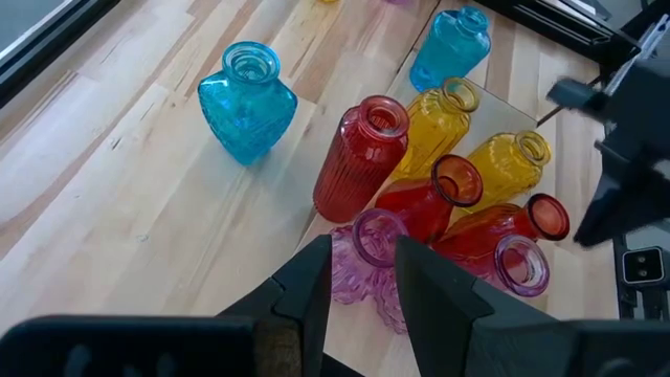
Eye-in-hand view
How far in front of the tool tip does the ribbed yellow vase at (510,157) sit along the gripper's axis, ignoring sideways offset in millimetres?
197

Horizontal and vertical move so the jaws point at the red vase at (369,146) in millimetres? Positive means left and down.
(-11, -5)

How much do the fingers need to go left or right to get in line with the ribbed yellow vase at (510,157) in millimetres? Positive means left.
-143

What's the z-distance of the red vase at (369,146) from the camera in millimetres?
235

